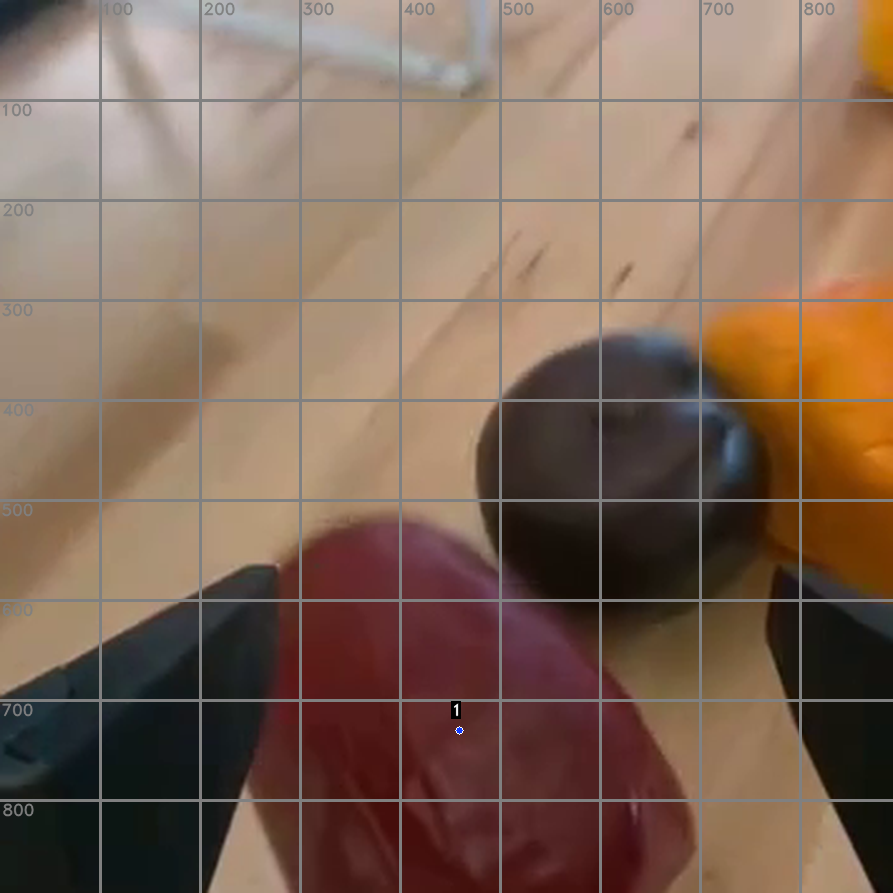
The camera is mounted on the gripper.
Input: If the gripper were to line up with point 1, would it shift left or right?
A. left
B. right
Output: A. left
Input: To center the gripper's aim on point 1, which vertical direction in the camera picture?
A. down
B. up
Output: A. down
